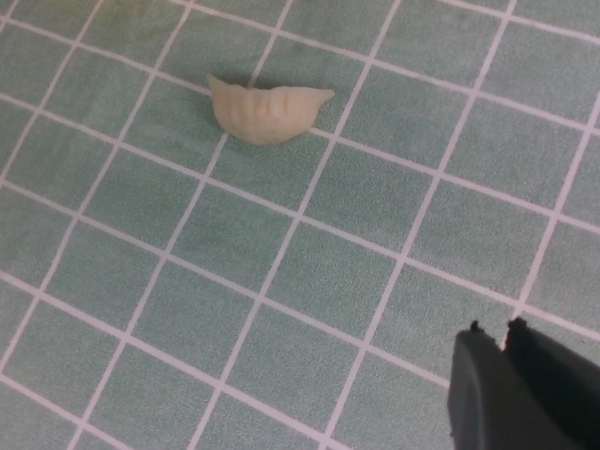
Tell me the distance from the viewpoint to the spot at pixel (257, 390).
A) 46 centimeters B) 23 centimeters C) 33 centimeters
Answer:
B
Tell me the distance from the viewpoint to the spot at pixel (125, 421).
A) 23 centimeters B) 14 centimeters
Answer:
A
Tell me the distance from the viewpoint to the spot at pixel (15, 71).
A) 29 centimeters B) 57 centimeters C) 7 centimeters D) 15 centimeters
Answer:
A
